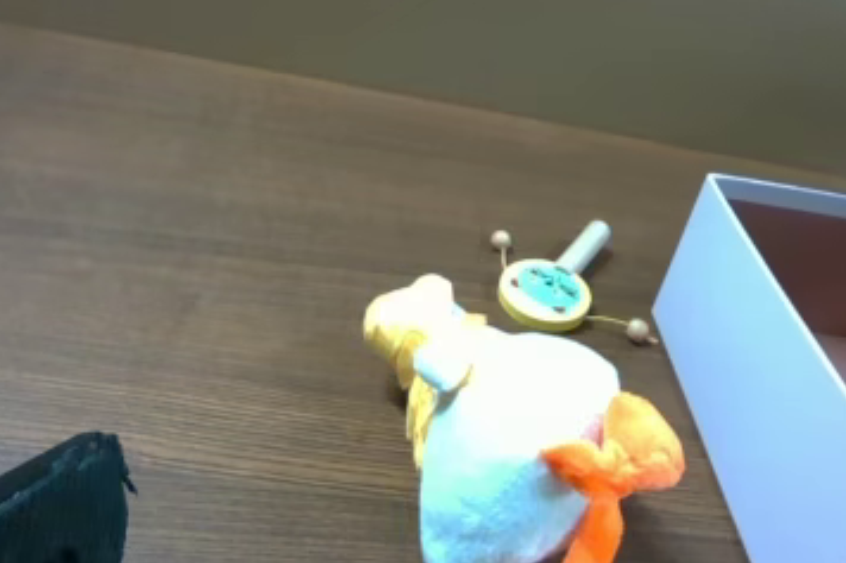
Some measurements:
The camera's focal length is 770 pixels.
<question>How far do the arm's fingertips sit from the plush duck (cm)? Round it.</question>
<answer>15 cm.</answer>
